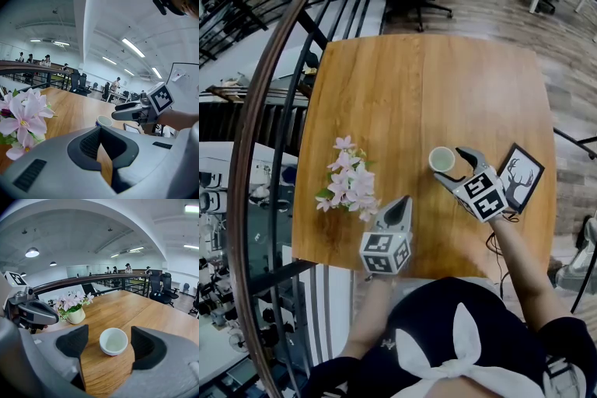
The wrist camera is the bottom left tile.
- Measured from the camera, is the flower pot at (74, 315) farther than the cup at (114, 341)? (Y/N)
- Y.
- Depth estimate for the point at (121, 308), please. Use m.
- Roughly 0.43 m.
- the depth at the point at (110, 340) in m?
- Roughly 0.16 m.
